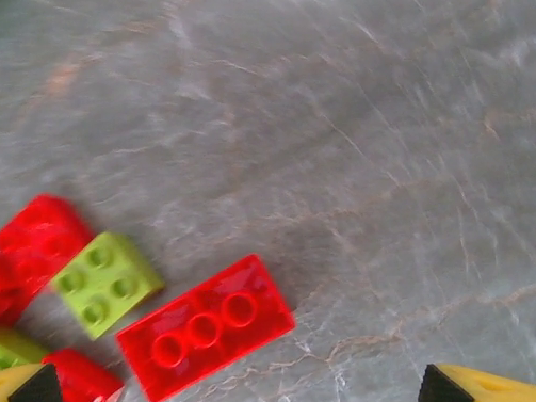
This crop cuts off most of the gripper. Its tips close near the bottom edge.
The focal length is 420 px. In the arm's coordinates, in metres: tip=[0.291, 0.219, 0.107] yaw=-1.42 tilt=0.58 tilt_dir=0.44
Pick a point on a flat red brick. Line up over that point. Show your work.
Flat red brick: at (204, 326)
Going straight down, the gripper lands at: (269, 338)
Error right in the picture ≈ -0.026 m
Error up in the picture ≈ 0.004 m
Picture right, in the arm's axes = (cos(yaw), sin(yaw)) = (cos(-1.42), sin(-1.42)) = (0.150, -0.989)
Picture up, in the arm's axes = (-sin(yaw), cos(yaw)) = (0.989, 0.150)
Move = error right × picture right + error up × picture up = -0.026 × (0.150, -0.989) + 0.004 × (0.989, 0.150) = (0.000, 0.026) m
Goal = tip + move = (0.291, 0.219) + (0.000, 0.026) = (0.291, 0.245) m
Length of the move = √(0.000² + 0.026²) = 0.026 m
Already lined up (within 0.02 m)? 0.026 ≥ 0.02, so no
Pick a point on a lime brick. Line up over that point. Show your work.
Lime brick: at (107, 283)
Going straight down, the gripper lands at: (269, 338)
Error right in the picture ≈ -0.067 m
Error up in the picture ≈ 0.020 m
Picture right, in the arm's axes = (cos(yaw), sin(yaw)) = (cos(-1.42), sin(-1.42)) = (0.150, -0.989)
Picture up, in the arm's axes = (-sin(yaw), cos(yaw)) = (0.989, 0.150)
Move = error right × picture right + error up × picture up = -0.067 × (0.150, -0.989) + 0.020 × (0.989, 0.150) = (0.010, 0.069) m
Goal = tip + move = (0.291, 0.219) + (0.010, 0.069) = (0.301, 0.288) m
Length of the move = √(0.010² + 0.069²) = 0.070 m
Already lined up (within 0.02 m)? 0.070 ≥ 0.02, so no
